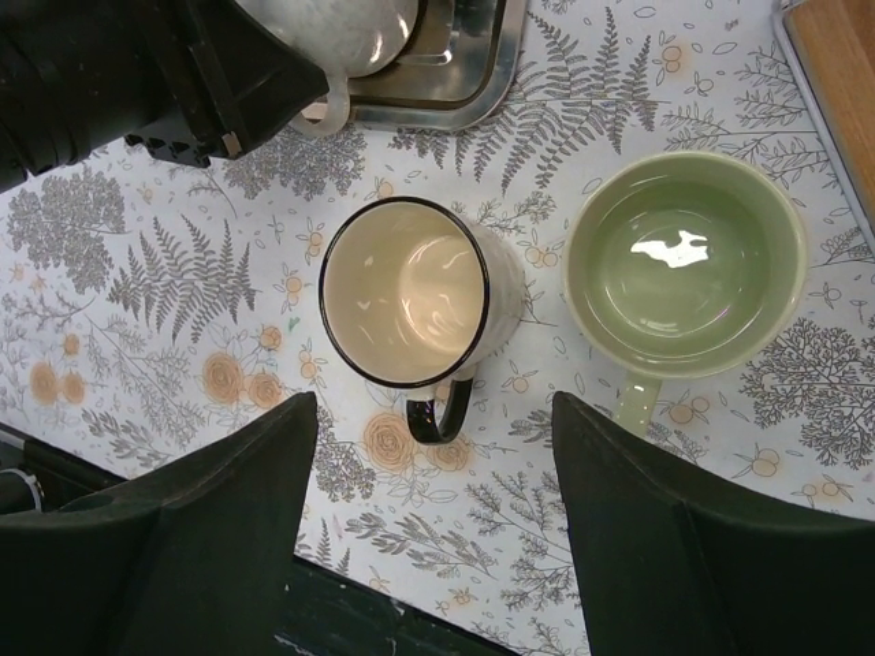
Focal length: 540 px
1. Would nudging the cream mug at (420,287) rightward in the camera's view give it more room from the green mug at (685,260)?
no
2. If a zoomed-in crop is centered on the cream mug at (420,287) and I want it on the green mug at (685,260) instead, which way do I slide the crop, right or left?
right
